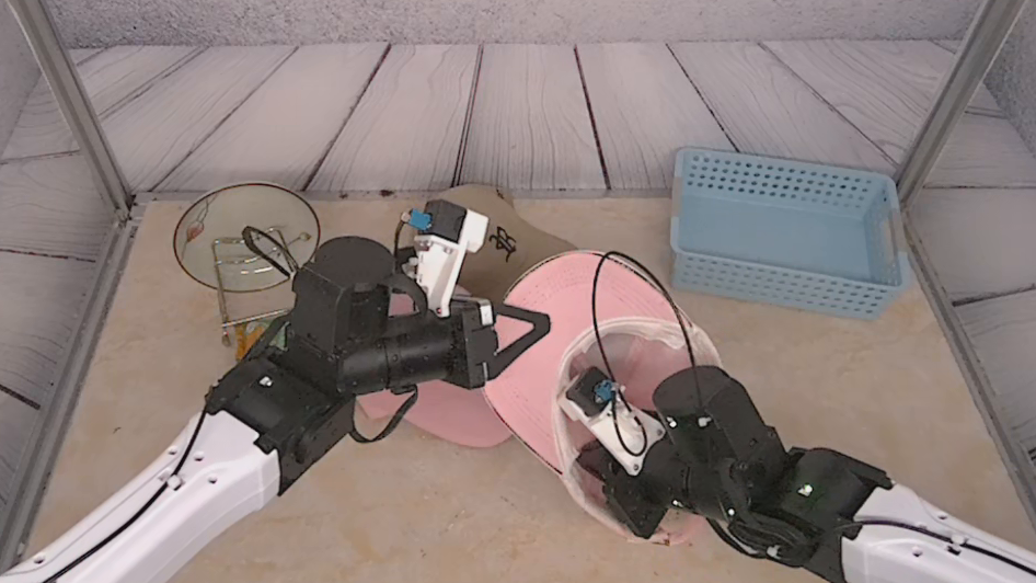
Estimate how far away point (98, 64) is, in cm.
110.0
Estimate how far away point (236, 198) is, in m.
1.00
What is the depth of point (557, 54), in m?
1.08
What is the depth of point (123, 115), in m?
1.16
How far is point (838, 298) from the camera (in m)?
1.05
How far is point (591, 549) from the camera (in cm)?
89.1
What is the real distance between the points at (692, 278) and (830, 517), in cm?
55.8
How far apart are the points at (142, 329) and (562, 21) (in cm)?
67.8
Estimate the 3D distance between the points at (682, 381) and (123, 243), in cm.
88.7
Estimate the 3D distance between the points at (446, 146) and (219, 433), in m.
0.74
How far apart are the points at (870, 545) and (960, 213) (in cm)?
77.7
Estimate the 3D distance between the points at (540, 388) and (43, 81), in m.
0.79
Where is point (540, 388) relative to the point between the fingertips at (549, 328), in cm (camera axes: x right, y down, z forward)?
-0.7, 5.1, 0.1
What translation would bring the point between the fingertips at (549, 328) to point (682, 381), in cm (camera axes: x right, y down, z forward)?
9.7, 3.6, -6.5
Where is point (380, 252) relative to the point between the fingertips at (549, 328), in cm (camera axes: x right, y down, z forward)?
-13.2, -6.4, -11.3
